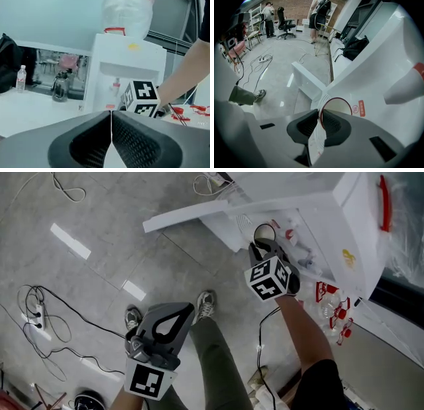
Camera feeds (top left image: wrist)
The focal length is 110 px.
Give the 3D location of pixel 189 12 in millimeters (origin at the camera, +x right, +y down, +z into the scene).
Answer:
(1182, -920, 1054)

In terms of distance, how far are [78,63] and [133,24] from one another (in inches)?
29.94

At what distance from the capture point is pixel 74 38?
985mm

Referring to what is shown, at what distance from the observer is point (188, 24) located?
1.098m

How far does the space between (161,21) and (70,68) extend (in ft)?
3.822

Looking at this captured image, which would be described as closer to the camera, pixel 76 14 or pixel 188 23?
pixel 76 14

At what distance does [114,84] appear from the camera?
1.315ft

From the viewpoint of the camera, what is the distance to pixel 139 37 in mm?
458

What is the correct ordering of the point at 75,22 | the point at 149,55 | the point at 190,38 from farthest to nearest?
1. the point at 190,38
2. the point at 75,22
3. the point at 149,55

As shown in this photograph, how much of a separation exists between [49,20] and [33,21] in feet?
0.575

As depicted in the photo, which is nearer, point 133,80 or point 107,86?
point 133,80

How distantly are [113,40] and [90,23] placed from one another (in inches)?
29.57

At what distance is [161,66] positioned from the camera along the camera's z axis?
43.7 cm

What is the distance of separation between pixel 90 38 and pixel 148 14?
2.261ft

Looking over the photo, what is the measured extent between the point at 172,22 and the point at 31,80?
176.8 cm

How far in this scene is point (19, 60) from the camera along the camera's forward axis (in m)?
0.820

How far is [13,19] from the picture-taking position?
0.834 metres

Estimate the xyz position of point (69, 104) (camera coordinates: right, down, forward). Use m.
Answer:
(-0.281, 0.171, 0.879)

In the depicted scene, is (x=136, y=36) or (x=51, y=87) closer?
(x=136, y=36)

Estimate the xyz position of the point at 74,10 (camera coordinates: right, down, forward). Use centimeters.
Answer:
(-32.1, -71.2, 91.2)

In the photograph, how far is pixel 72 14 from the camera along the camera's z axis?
0.921 metres

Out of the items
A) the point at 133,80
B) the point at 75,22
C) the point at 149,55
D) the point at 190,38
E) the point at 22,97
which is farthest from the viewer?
the point at 190,38

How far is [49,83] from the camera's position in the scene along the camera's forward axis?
107.8 centimetres
